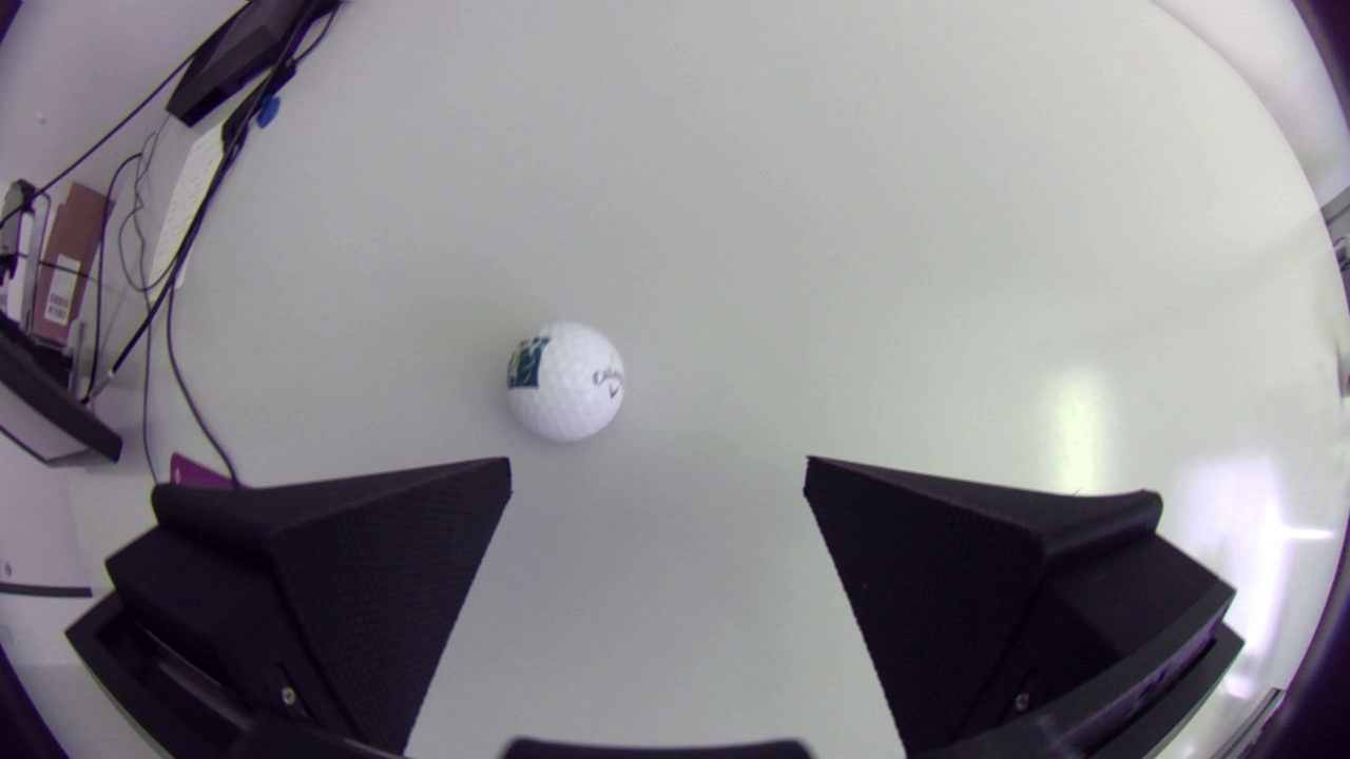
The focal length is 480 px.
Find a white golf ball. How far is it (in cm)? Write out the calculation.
Location: (564, 377)
Opposite edges: (565, 323), (565, 441)
Span in the image = 441 - 323 = 118 px
True span: about 4.1 cm
Depth = focal length * true span / span in the image = 480 * 4.1 / 118 = 16.7 cm
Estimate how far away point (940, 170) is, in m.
0.194
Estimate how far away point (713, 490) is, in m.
0.180
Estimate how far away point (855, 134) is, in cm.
20.4
